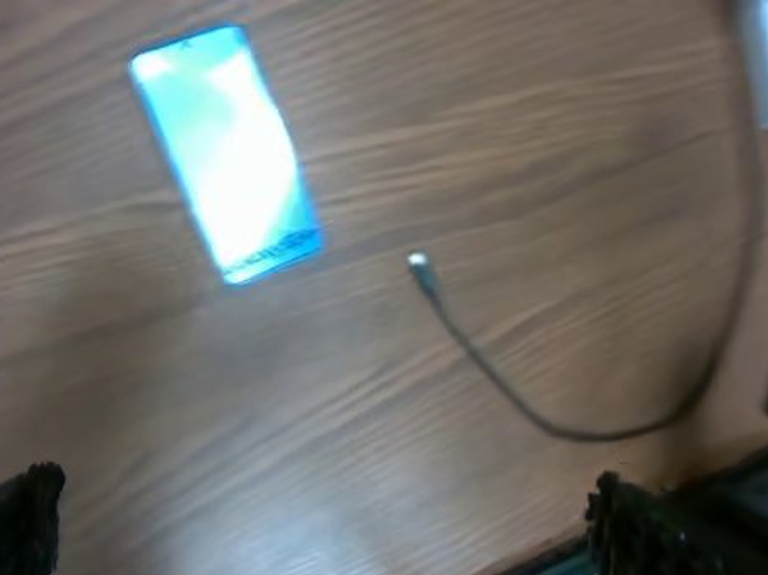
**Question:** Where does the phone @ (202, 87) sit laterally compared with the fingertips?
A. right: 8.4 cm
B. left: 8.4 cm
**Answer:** B.

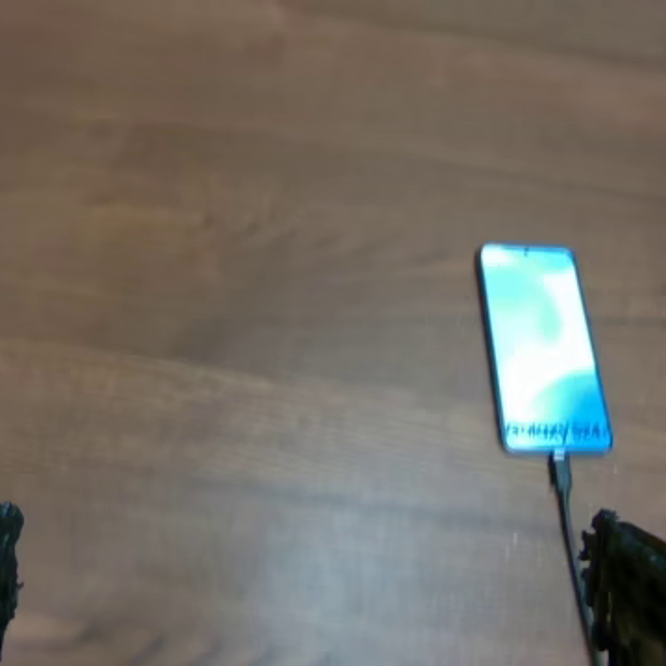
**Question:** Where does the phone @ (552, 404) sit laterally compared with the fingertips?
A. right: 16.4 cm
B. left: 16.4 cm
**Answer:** A.

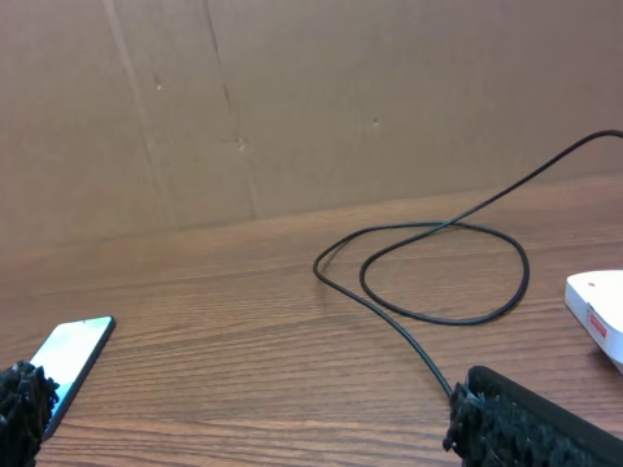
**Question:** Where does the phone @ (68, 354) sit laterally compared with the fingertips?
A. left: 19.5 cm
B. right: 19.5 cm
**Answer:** A.

